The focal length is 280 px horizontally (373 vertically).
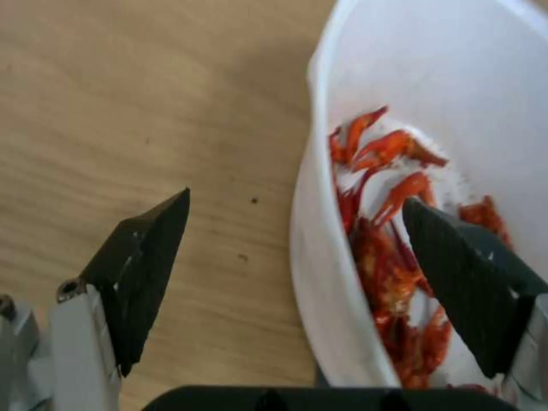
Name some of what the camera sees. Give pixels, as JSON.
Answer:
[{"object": "bowl", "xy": [320, 274]}]

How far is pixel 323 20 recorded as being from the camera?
0.258 m

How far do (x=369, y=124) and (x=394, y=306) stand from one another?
0.350 ft

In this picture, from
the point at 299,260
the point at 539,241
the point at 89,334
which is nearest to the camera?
the point at 89,334

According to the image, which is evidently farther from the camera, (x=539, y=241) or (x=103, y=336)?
(x=539, y=241)

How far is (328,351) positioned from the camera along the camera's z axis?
0.464 feet

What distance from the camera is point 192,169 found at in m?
0.179

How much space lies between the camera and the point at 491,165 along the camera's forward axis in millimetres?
211

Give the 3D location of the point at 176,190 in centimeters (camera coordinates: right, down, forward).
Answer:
(-6.0, -0.8, 17.3)

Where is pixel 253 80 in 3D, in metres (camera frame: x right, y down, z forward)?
(-0.015, -0.073, 0.214)

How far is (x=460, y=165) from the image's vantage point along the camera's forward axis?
222 mm

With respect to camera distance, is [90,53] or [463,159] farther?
[463,159]

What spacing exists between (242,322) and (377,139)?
145mm

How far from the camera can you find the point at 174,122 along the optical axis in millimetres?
185

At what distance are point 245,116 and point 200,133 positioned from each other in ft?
0.115

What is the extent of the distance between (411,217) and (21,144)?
20.7 cm

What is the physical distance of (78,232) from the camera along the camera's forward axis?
15.1 cm

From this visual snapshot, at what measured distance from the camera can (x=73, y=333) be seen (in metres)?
0.062
